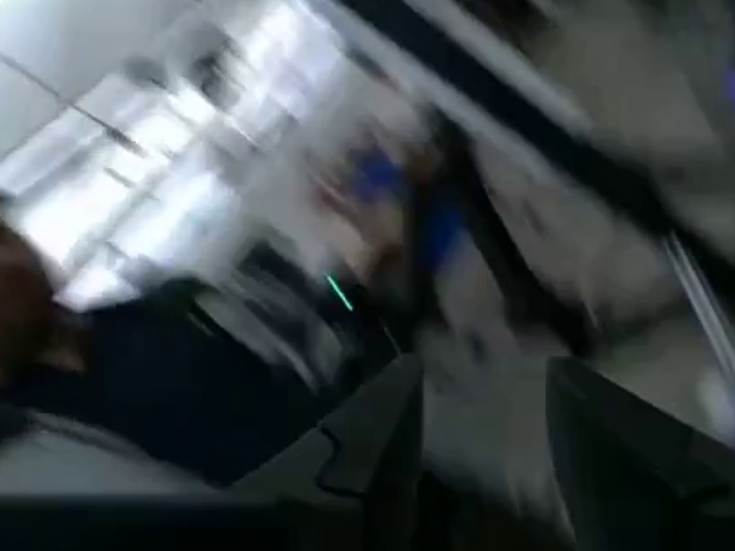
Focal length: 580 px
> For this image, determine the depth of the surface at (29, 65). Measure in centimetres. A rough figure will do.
Depth: 247 cm.
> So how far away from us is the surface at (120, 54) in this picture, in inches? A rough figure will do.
Depth: 99 in.
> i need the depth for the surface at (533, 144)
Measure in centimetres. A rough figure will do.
I'd say 58 cm.
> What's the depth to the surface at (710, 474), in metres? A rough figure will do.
Estimated at 0.06 m.
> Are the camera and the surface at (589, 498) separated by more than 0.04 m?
yep
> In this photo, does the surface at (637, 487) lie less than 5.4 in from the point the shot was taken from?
yep
